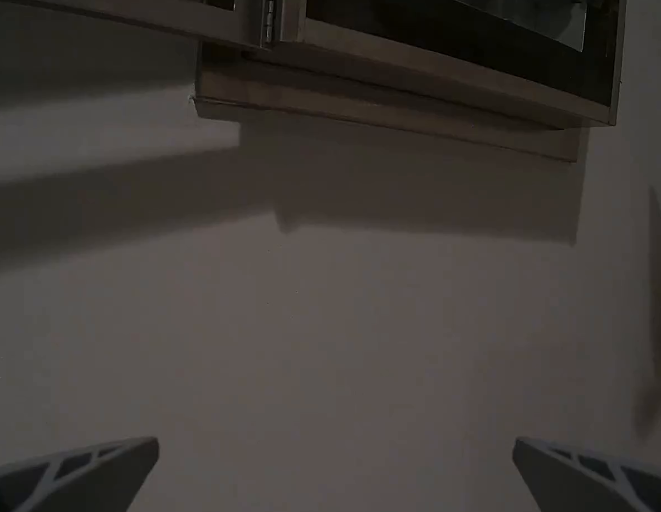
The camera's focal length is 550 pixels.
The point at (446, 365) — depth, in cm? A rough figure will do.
43 cm
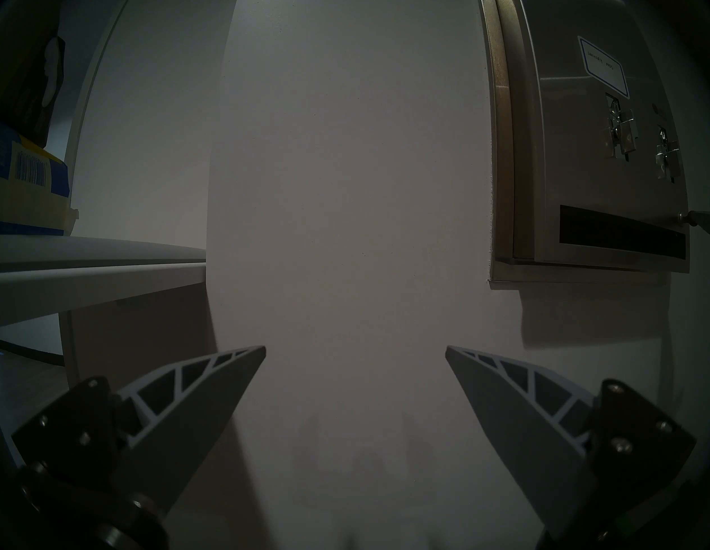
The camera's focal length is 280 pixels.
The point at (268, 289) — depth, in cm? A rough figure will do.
25 cm
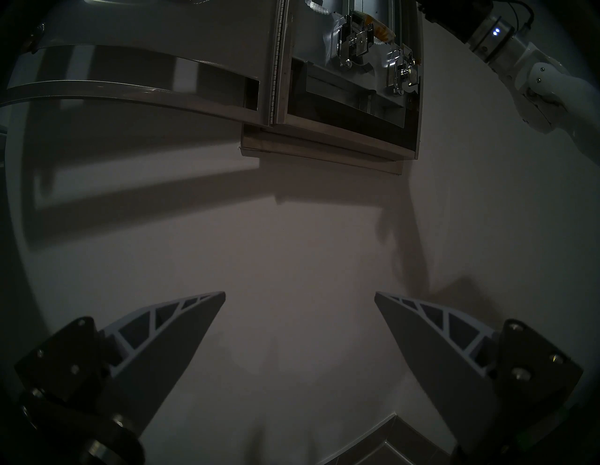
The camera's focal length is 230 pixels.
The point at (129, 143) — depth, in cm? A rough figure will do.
22 cm
